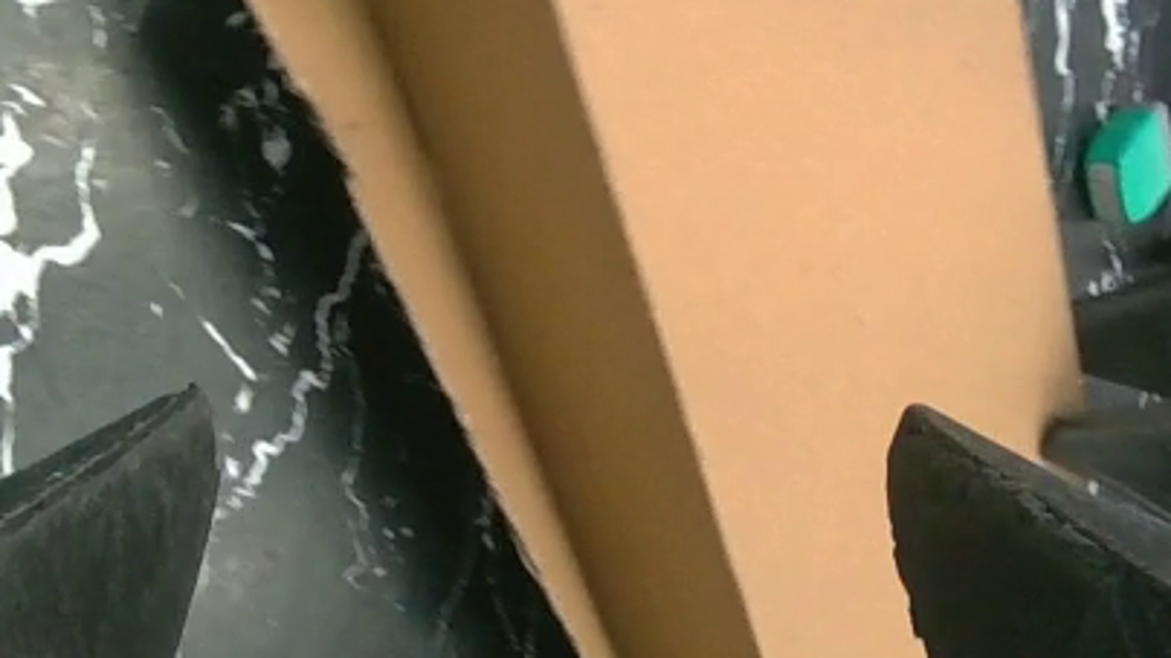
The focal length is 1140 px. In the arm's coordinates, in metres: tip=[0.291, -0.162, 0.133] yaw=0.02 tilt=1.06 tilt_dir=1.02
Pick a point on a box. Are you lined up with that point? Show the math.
Box: pixel (659, 65)
Spot straight below the gripper: (164, 356)
Gap right in the image: about 0.078 m
Gap up in the image: about 0.060 m
Image right, in the arm's axes = (cos(yaw), sin(yaw)) = (cos(0.02), sin(0.02)) = (1.000, 0.020)
Image up, in the arm's axes = (-sin(yaw), cos(yaw)) = (-0.020, 1.000)
Move = gap right * image right + gap up * image up = 0.078 * (1.000, 0.020) + 0.060 * (-0.020, 1.000) = (0.077, 0.062) m
Goal = tip + move = (0.291, -0.162) + (0.077, 0.062) = (0.368, -0.100) m
Length of the move = sqrt(0.077^2 + 0.062^2) = 0.099 m
Lined up (within 0.02 m)? 0.099 >= 0.02, so no
